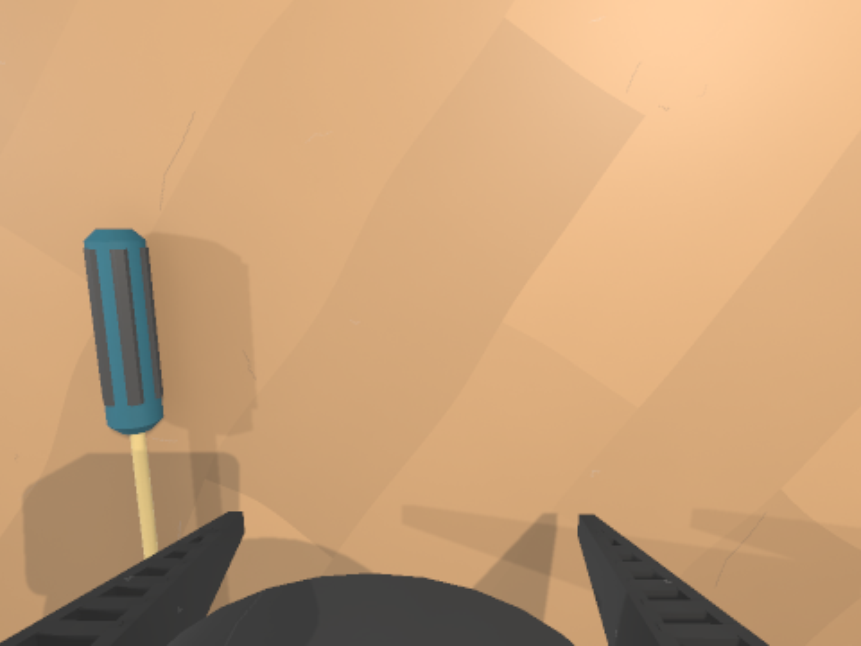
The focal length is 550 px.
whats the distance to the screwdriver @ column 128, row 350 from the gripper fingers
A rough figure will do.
92 mm
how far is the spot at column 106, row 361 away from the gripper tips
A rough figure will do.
96 mm
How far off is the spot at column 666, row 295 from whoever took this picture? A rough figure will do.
157 mm
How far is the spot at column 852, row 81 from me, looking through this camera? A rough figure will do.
144 mm
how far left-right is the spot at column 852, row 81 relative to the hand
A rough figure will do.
117 mm right
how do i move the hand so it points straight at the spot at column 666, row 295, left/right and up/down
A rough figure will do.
73 mm right, then 61 mm up
